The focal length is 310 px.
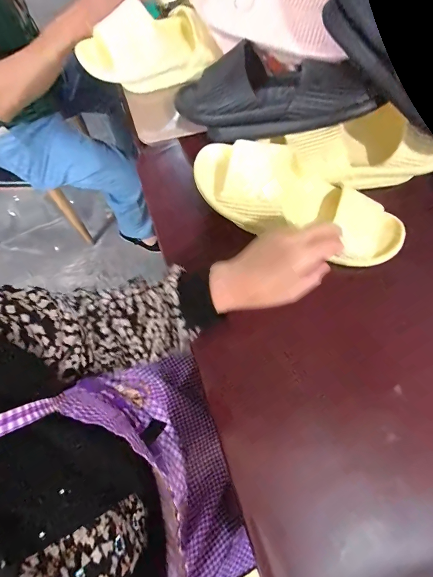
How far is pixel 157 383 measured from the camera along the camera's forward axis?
542 mm

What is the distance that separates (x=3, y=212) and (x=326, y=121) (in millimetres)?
1404

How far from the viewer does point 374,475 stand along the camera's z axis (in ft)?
1.311

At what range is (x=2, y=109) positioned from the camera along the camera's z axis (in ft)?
2.067

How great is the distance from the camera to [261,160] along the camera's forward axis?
399mm

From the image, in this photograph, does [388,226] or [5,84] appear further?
[5,84]

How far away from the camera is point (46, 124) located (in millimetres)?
806

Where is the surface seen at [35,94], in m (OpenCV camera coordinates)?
(-0.370, -0.398, 0.631)

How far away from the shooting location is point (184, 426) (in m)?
0.544

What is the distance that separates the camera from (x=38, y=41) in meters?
0.561

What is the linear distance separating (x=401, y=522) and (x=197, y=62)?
71.9cm

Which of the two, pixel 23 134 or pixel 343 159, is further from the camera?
pixel 23 134

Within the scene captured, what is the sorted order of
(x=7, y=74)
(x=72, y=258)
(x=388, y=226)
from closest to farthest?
(x=388, y=226) → (x=7, y=74) → (x=72, y=258)

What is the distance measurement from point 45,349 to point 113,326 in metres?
0.087

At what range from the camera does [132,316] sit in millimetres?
349

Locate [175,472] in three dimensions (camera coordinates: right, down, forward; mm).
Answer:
(-63, 280, 471)

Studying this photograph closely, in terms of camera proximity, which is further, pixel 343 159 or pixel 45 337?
pixel 343 159

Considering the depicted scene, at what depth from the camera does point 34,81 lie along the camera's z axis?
605mm

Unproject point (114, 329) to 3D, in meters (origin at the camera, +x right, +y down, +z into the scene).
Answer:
(-0.112, 0.045, 0.340)

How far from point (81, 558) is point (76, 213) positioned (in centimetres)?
143.9

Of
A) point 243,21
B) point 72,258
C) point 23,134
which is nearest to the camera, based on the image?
point 243,21

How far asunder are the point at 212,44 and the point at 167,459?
0.667 m

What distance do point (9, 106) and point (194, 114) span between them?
1.407ft
